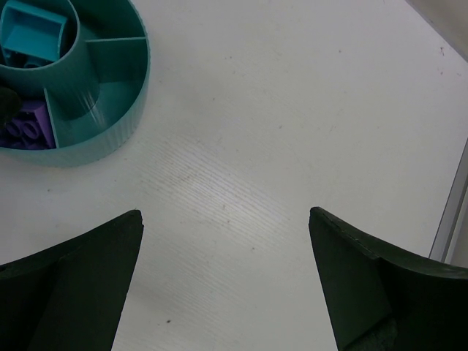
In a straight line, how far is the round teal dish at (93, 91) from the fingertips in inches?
7.1

